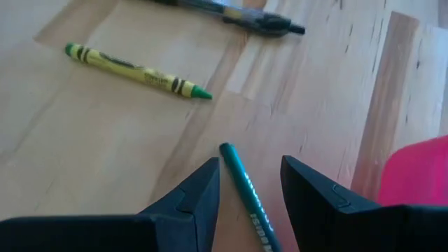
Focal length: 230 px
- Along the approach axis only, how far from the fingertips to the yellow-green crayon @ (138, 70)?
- 0.04 metres
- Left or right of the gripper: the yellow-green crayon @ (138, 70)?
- left
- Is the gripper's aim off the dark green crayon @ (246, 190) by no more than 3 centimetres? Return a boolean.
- true
